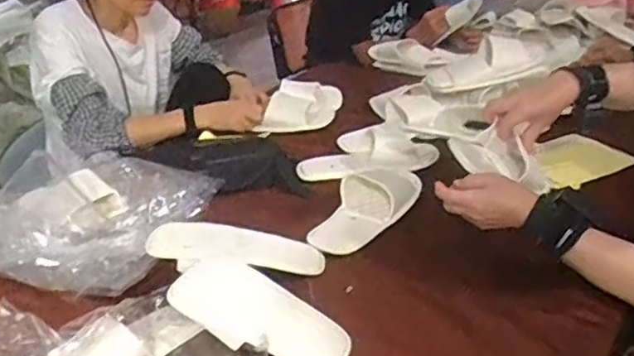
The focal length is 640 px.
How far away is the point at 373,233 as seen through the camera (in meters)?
0.975

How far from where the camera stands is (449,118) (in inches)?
44.36

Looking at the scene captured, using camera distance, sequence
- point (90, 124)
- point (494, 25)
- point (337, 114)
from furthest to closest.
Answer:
point (494, 25) > point (337, 114) > point (90, 124)

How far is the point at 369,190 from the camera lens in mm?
1050

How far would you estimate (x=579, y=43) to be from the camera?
2084 mm

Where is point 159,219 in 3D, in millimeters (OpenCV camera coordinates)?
(-247, 65, 1019)

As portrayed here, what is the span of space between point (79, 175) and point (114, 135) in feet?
0.733

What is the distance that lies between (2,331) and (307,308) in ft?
1.082

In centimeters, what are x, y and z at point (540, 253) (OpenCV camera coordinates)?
(29.7, 10.1, 84.8)

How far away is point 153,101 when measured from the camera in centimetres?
155.2

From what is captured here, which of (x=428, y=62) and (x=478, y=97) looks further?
(x=428, y=62)

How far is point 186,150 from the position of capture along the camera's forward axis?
123.6 centimetres

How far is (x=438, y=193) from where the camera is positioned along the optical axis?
87.3 centimetres

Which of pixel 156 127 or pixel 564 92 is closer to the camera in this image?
pixel 564 92

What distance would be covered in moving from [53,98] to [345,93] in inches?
25.16

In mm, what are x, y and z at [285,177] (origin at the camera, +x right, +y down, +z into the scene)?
(-56, -1, 1153)

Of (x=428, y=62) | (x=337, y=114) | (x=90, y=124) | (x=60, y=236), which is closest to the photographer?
(x=60, y=236)

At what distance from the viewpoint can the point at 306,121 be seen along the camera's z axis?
1.355m

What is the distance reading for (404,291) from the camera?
2.754ft

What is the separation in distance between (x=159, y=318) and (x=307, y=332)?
197 millimetres

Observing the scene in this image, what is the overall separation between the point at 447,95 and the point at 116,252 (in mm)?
728

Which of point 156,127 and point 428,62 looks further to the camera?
point 428,62

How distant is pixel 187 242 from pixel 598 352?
1.697ft
